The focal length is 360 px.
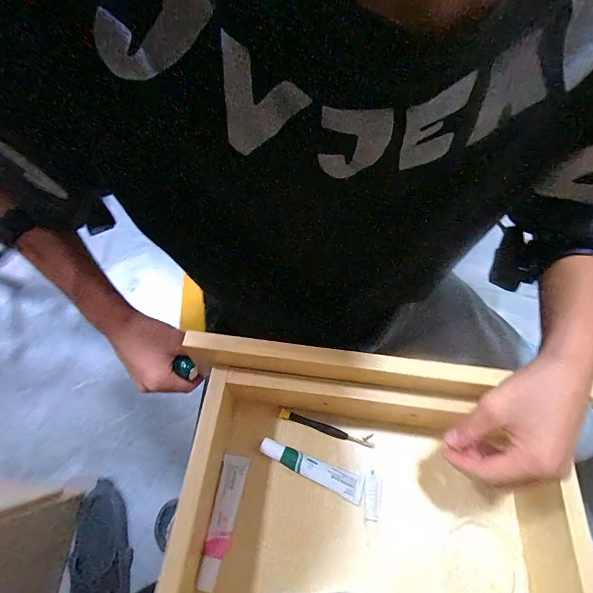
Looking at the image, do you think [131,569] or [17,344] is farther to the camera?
[17,344]

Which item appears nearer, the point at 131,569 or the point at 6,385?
the point at 131,569

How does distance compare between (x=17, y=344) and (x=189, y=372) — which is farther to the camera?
(x=17, y=344)

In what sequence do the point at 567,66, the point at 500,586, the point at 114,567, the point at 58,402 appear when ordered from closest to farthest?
1. the point at 567,66
2. the point at 500,586
3. the point at 114,567
4. the point at 58,402

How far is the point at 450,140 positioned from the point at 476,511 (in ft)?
1.220

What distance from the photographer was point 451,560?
36.1 cm

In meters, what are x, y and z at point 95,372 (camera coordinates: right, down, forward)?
(-0.524, 0.198, 0.938)

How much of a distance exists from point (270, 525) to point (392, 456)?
0.493 ft

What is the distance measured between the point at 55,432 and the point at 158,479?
11.23 inches

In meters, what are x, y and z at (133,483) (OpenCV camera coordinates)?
(-0.390, 0.446, 0.860)

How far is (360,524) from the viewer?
0.374 m

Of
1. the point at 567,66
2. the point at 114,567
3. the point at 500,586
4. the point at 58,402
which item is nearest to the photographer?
the point at 567,66

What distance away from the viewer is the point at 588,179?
0.274m

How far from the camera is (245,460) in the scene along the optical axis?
1.308 ft

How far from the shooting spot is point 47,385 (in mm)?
925

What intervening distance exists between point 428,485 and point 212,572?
0.238 metres

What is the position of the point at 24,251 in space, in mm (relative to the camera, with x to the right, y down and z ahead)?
(-259, -43, 342)

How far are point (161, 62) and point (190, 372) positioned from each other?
31.3 centimetres

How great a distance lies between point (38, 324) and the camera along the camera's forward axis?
0.985 m

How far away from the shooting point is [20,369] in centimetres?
94.3

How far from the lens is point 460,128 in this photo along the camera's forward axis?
21.0cm

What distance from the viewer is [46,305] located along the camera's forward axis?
100.1 cm

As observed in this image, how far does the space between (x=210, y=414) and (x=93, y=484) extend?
0.719m
